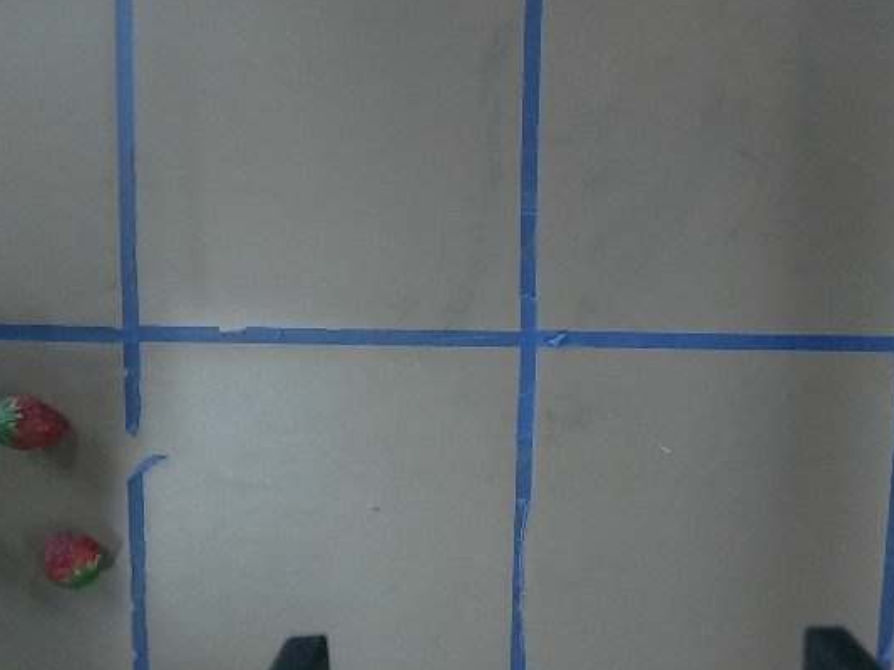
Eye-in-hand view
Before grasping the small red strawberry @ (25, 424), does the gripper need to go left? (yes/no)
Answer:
yes
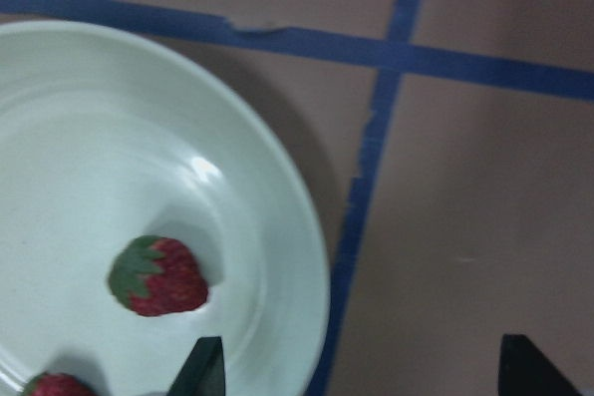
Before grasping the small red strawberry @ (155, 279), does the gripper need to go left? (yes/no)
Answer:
yes
